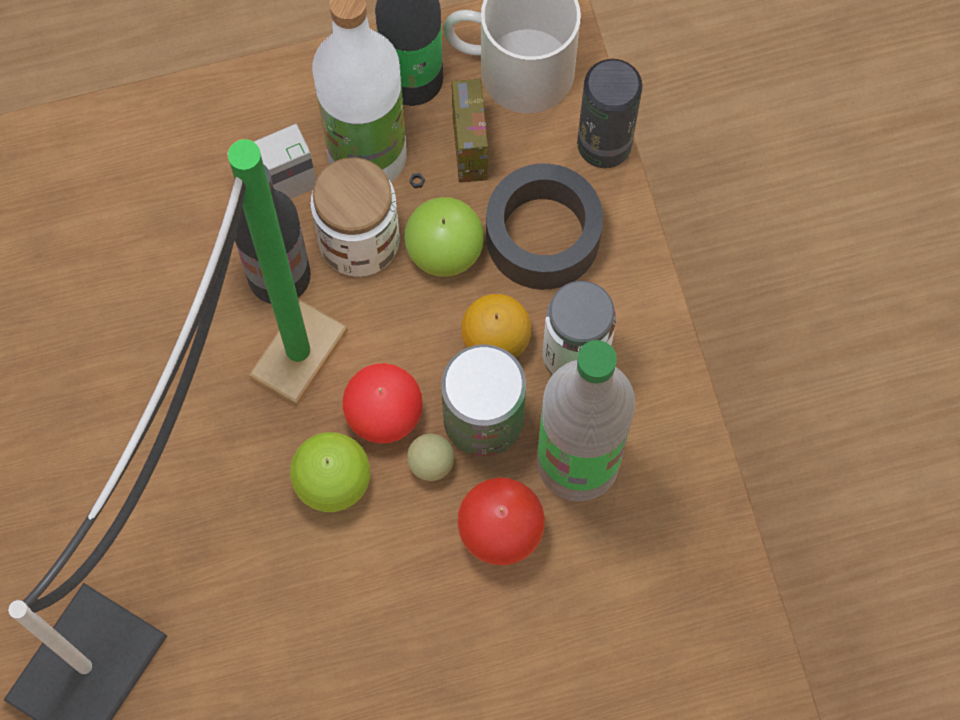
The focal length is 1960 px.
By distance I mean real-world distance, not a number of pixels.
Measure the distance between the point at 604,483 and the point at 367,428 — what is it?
21.7 centimetres

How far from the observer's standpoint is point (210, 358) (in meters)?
1.827

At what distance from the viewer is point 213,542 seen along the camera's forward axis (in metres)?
1.772

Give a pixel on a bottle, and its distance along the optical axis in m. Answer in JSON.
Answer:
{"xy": [585, 424], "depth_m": 1.587}

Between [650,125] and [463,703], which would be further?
[650,125]

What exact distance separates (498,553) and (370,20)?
1.395m

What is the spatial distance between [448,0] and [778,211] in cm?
58.6

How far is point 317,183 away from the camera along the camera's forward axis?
5.760ft

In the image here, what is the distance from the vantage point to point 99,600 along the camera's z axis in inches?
68.51

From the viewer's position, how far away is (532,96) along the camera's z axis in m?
1.870

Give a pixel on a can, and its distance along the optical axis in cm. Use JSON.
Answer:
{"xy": [609, 112], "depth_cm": 176.5}

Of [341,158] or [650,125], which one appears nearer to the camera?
[341,158]

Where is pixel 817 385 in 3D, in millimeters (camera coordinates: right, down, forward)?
(472, 36, 2744)

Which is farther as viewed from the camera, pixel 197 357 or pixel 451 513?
pixel 451 513

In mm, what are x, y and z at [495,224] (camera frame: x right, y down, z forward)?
(14, -126, 1817)

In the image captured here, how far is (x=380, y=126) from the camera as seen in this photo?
1.755 m

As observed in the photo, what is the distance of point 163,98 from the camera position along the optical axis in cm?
191.0

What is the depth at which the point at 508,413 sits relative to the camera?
1697 millimetres

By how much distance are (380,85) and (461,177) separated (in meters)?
0.197
